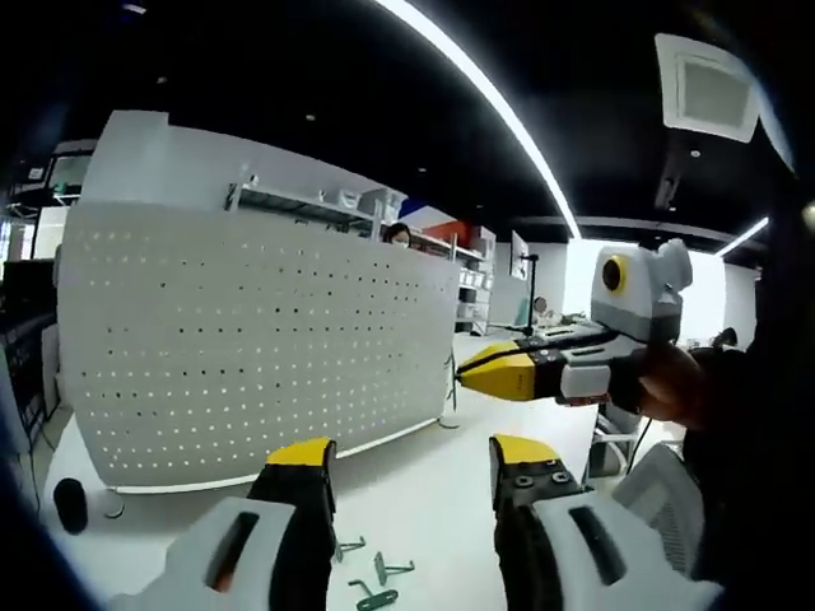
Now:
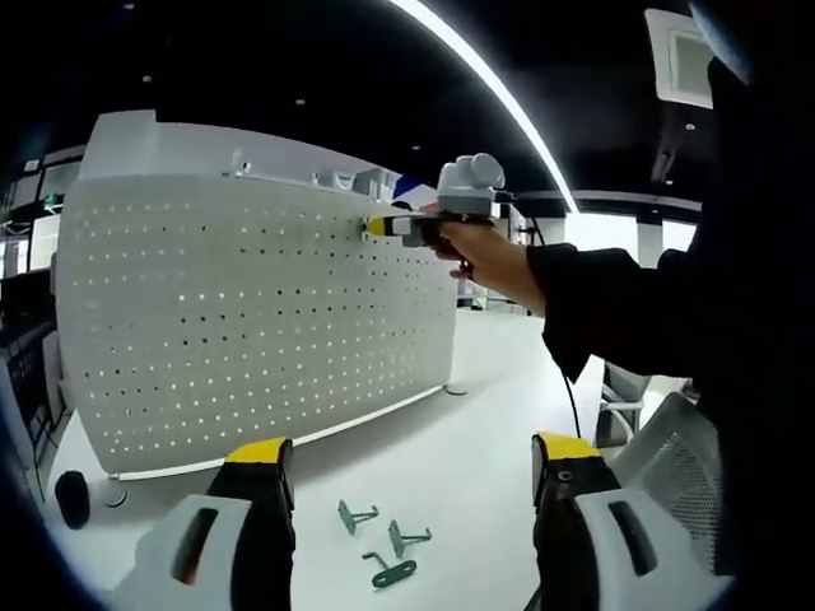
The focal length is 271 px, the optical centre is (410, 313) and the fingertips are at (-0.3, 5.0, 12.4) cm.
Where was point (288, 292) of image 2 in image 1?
[287, 310]
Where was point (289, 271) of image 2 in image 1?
[290, 290]
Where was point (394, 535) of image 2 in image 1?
[378, 565]
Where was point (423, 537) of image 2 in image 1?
[406, 569]
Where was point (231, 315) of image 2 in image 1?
[229, 328]
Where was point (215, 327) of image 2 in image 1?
[215, 339]
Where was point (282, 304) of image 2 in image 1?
[280, 322]
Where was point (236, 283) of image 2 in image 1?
[236, 299]
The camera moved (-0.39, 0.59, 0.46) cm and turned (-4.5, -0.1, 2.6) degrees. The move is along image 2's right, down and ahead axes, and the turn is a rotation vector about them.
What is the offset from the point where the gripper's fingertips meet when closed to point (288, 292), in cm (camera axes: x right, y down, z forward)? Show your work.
Match in image 1: (287, 310)
Lens distortion: small
Corrected for the turn = (287, 310) rotated by (4.5, 0.1, -2.6) degrees = (287, 294)
Parallax in y = 294 - 292 = 2 px, too small to triangulate
Estimated depth ≈ 32.3 cm
Right of the camera ≈ -15.7 cm
Down from the camera ≈ -2.8 cm
From the fingertips = (right, down, depth) - fingertips = (-15.7, -2.8, 32.3) - (-0.3, 5.0, 12.4) = (-15.4, -7.8, 19.9) cm
Would closing now pinch that exact spot? no
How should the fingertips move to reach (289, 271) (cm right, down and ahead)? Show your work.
Match in image 1: (290, 290)
Lens distortion: small
Corrected for the turn = (290, 290) rotated by (4.5, 0.1, -2.6) degrees = (288, 274)
Parallax in y = 274 - 271 = 3 px, too small to triangulate
Estimated depth ≈ 32.1 cm
Right of the camera ≈ -15.5 cm
Down from the camera ≈ -5.4 cm
From the fingertips = (right, down, depth) - fingertips = (-15.5, -5.4, 32.1) - (-0.3, 5.0, 12.4) = (-15.2, -10.4, 19.7) cm
Would closing now pinch that exact spot? no
